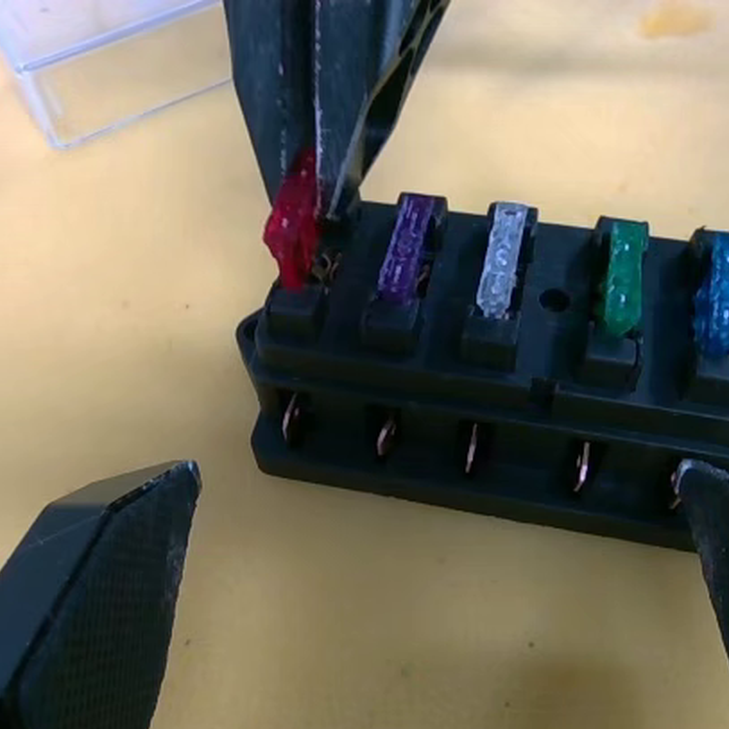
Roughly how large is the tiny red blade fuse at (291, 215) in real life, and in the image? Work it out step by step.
Actual size ≈ 1.8 cm
Edges: (291, 167), (291, 291)
Size in pixels = 291 - 167 = 124 px
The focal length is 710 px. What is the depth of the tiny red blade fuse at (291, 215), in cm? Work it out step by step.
Distance = focal length × actual size / size in pixels = 710 × 1.8 / 124 = 10.3 cm
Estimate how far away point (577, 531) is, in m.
0.121
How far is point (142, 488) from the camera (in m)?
0.084
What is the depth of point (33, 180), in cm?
18.1
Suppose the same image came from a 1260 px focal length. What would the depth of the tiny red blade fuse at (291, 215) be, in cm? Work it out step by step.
Distance = focal length × actual size / size in pixels = 1260 × 1.8 / 124 = 18.3 cm
